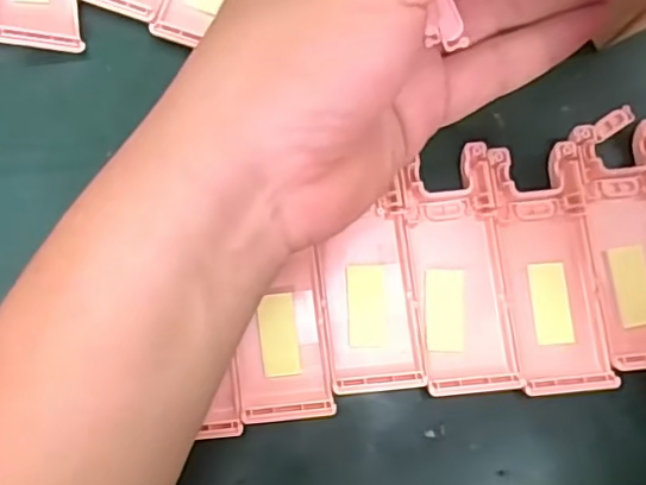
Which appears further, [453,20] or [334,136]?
[453,20]

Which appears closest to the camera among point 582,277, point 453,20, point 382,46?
point 382,46

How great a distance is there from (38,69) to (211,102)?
157mm

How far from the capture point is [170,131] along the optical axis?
172 millimetres

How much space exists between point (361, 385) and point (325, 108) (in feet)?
0.461

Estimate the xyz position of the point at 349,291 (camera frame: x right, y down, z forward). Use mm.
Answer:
(11, 22, 288)

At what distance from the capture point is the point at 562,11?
8.91 inches

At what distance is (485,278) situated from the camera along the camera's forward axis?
293 millimetres

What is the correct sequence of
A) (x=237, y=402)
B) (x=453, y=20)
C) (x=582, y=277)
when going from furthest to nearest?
(x=582, y=277) → (x=237, y=402) → (x=453, y=20)

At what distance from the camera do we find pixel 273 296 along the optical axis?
0.927 feet

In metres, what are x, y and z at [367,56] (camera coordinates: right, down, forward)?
(0.010, -0.045, 0.167)

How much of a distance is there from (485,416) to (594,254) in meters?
0.085

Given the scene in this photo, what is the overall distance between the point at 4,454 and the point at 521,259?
0.219 meters

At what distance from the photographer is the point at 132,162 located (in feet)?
0.575

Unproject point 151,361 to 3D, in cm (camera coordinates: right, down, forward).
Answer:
(-4.9, 3.5, 18.5)

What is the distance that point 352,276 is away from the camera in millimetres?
290

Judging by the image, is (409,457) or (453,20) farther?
(409,457)

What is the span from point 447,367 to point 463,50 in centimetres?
12.7

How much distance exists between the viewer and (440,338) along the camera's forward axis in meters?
0.285

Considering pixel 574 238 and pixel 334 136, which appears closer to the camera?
pixel 334 136

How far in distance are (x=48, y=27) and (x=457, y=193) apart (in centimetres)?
19.4

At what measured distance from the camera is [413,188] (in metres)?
0.293

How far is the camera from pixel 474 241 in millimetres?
296
